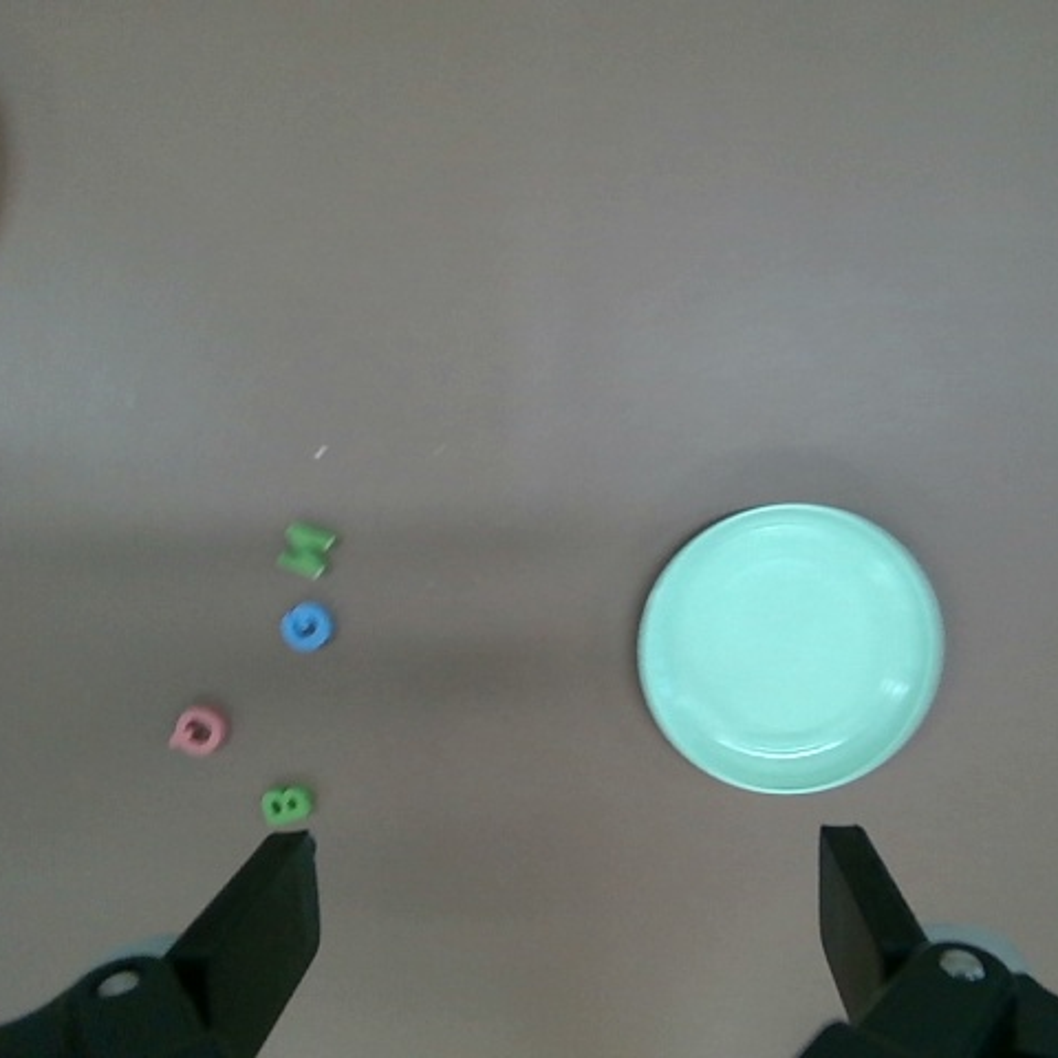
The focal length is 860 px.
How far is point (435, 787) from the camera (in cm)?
60.6
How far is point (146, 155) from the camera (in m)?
0.558
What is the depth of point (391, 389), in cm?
57.3
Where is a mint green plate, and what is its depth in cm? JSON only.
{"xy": [792, 627], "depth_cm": 58.3}
